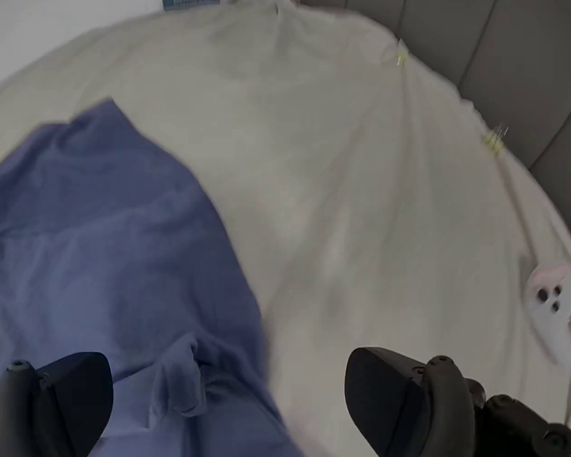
Is it point column 402, row 172 or point column 165, row 172 that's farther from the camera? point column 402, row 172
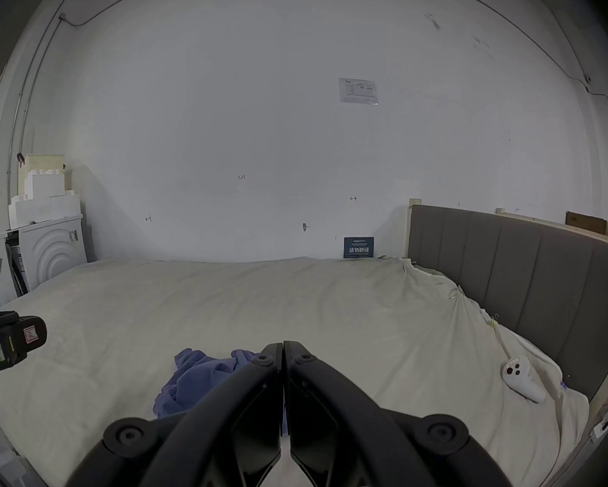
Is it point column 394, row 409 or point column 169, row 237 that's farther from the camera? point column 169, row 237
